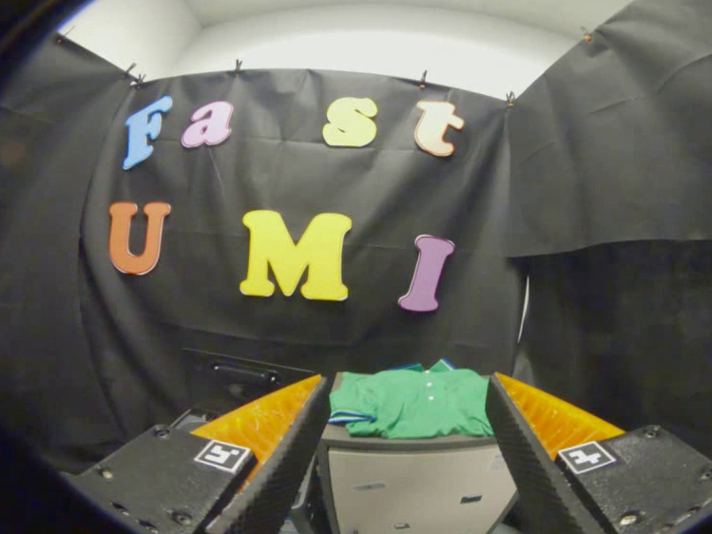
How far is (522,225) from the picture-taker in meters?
0.890

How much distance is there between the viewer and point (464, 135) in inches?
41.19

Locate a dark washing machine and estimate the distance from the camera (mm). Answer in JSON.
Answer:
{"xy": [240, 381], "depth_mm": 678}

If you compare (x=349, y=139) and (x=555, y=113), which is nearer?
(x=555, y=113)

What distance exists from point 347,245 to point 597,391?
3.010ft

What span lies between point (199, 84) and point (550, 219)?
155.6cm

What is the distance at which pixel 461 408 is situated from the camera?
1.509ft

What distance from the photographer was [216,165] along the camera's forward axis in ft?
3.263

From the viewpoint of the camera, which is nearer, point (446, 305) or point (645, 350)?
point (645, 350)

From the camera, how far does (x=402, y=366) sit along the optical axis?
102.3cm

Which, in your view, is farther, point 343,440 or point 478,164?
point 478,164

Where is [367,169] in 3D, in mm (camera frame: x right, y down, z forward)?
(30, -391, 1028)

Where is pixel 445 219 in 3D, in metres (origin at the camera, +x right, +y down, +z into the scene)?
(0.305, -0.191, 1.015)

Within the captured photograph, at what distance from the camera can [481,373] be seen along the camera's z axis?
94.3cm

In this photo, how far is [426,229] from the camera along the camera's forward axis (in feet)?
3.354

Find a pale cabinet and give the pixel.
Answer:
(414, 503)

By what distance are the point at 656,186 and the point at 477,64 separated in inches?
46.82

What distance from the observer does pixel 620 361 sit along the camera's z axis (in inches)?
19.42

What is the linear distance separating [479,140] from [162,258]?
133.5 centimetres
